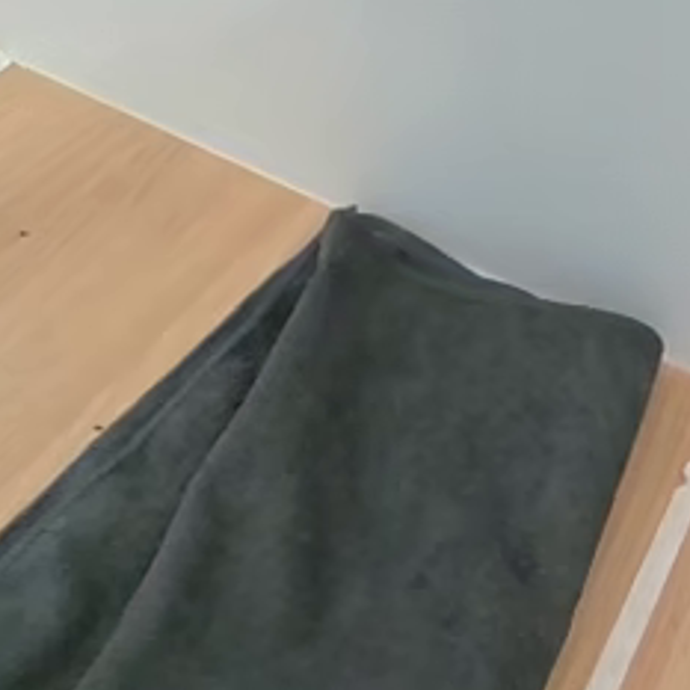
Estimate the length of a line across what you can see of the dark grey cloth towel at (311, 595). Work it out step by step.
Actual size ~ 20.9 cm
Edge pixels: (50, 489), (541, 688)
Size in pixels = sqrt((541 - 50)**2 + (688 - 489)**2) = 530 px
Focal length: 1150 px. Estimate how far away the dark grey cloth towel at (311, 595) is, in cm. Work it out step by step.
Distance = focal length * actual size / size in pixels = 1150 * 20.9 / 530 = 45.3 cm
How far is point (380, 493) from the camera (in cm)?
47.4
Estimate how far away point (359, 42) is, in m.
0.544
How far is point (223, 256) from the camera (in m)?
0.576
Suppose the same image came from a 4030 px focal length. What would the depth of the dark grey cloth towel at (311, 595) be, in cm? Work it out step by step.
Distance = focal length * actual size / size in pixels = 4030 * 20.9 / 530 = 158.9 cm
